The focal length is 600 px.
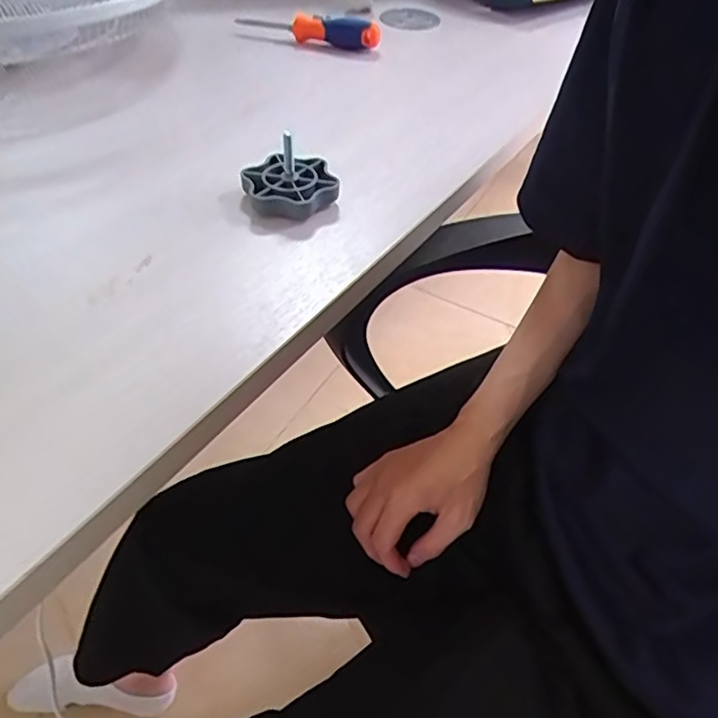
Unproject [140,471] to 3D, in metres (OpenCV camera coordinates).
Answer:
(-0.114, 0.058, 0.312)

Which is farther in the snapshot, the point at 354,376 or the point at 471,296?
the point at 471,296

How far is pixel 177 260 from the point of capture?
434 millimetres

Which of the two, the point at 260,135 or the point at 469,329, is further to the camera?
the point at 469,329

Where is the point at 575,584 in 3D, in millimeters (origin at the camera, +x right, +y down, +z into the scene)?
(163, 170, 452)

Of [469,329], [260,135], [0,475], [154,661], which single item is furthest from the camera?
[469,329]

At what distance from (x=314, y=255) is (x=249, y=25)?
43.0cm

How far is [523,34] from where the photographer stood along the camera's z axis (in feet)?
2.579

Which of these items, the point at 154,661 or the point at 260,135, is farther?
the point at 154,661

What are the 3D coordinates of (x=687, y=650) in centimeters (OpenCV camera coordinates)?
(21.9, 19.5, 40.1)

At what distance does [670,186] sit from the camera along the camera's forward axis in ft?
1.073

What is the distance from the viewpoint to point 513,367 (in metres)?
0.515

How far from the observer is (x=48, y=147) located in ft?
1.695

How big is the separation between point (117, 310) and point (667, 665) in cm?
43.5

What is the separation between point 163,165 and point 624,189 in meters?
0.384

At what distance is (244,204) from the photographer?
480mm

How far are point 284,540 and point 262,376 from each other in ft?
0.787

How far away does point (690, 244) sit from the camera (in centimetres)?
33.0

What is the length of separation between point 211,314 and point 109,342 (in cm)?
6.5

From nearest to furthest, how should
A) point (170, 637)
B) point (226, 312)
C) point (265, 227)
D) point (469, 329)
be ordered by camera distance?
point (226, 312)
point (265, 227)
point (170, 637)
point (469, 329)

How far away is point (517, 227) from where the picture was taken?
2.085 feet

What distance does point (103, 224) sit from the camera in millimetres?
464

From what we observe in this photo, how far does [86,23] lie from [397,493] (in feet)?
1.650
